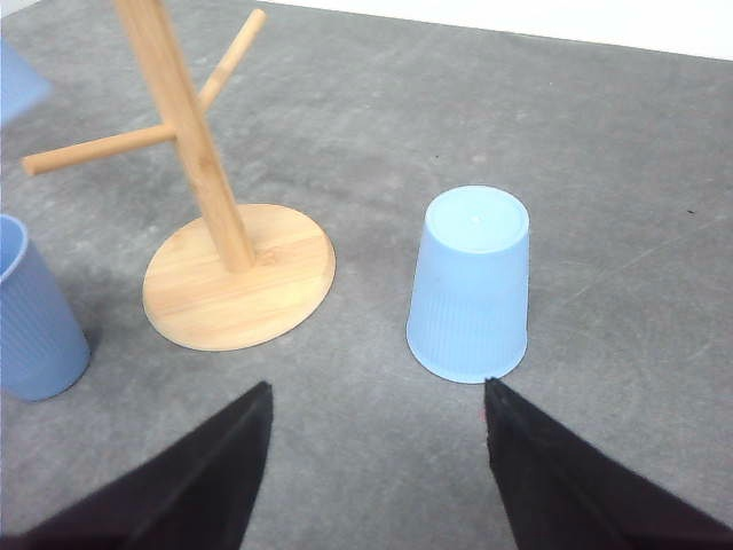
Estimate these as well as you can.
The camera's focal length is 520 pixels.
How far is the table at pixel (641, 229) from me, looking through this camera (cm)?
42.2 centimetres

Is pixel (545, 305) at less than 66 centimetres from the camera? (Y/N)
Y

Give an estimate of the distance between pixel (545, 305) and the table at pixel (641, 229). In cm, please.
11.8 centimetres

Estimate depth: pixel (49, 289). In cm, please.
32.5 centimetres

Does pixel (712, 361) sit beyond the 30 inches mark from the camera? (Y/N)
N

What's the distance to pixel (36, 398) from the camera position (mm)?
347 millimetres

